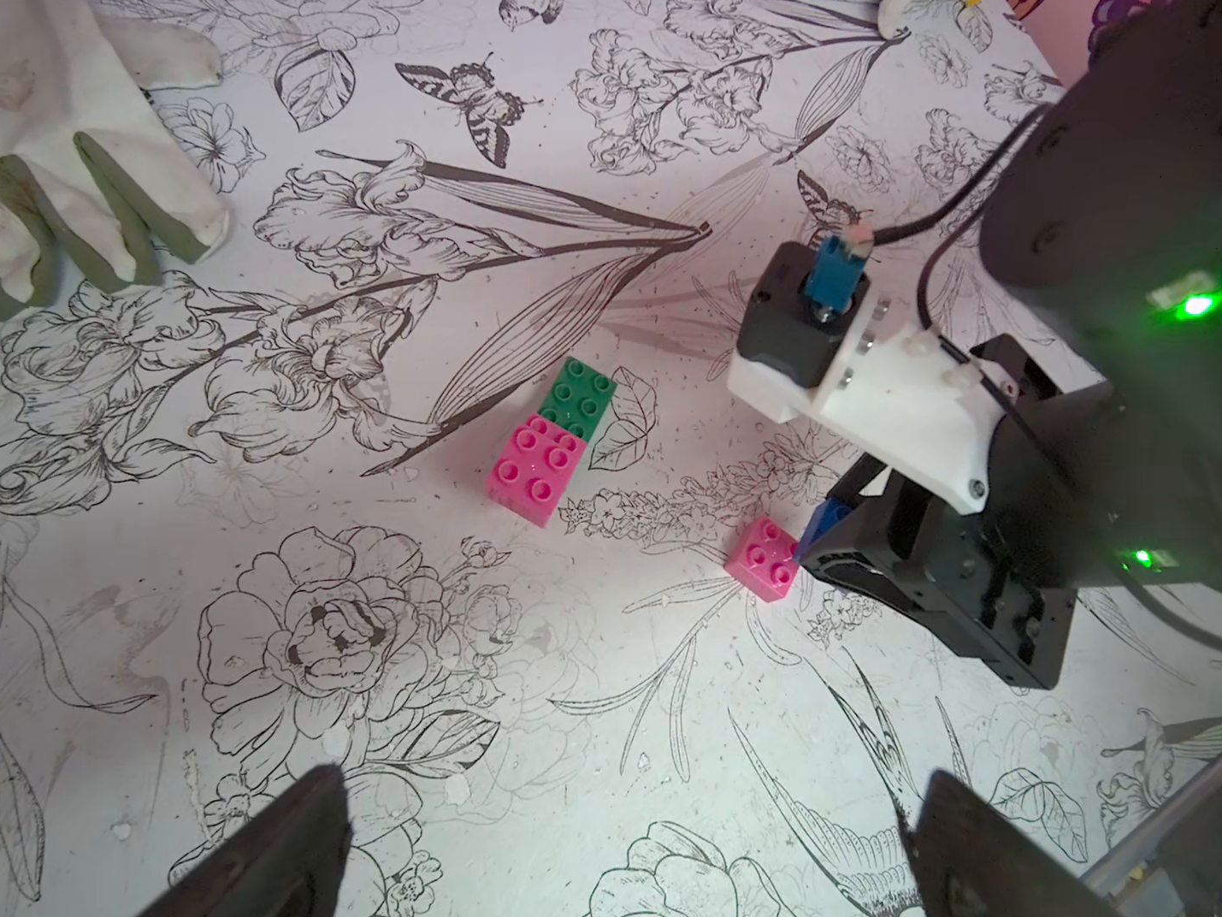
Is the loose pink brick located at <764, 559> narrow enough to fit between fingers that open to 60 mm? -> yes
Using the green brick located at <582, 399> as the origin, is the loose pink brick located at <764, 559> up or down along the image's vertical axis? -> down
Relative position in the image: is the soiled white glove right or left of the stacked pink brick located at <537, 462>? -> left
To place the soiled white glove at the loose pink brick located at <764, 559>, which direction across the image would it travel, left or right? -> right
Which side of the image would the soiled white glove move toward on its way to the green brick located at <582, 399>, the left or the right? -> right
Image-space vertical direction needed to move the green brick located at <582, 399> onto the soiled white glove: up or down? -> up
The soiled white glove doesn't move. Which direction in the frame, up or down, does the stacked pink brick located at <537, 462> have to travel to reach it? -> up
